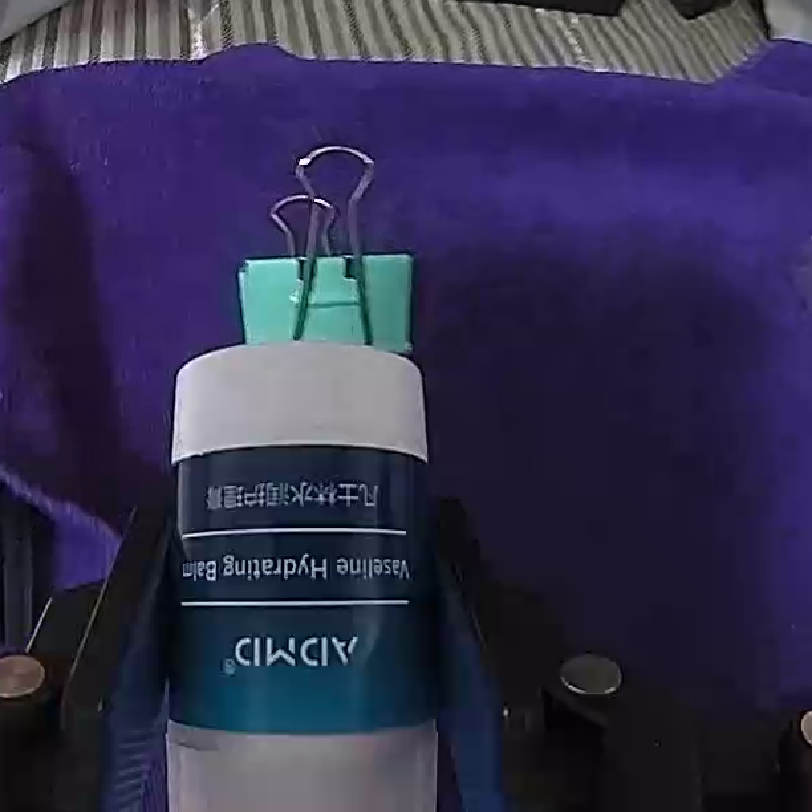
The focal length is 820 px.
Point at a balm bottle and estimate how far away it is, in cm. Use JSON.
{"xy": [299, 742], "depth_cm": 8.0}
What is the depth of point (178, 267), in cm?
21.4
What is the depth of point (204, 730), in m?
0.084
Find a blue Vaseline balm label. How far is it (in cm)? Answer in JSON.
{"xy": [299, 563], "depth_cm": 8.7}
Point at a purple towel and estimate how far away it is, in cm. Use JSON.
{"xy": [719, 413], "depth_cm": 21.3}
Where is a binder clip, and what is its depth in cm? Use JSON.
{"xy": [328, 293], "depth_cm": 19.9}
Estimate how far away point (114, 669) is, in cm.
7.6
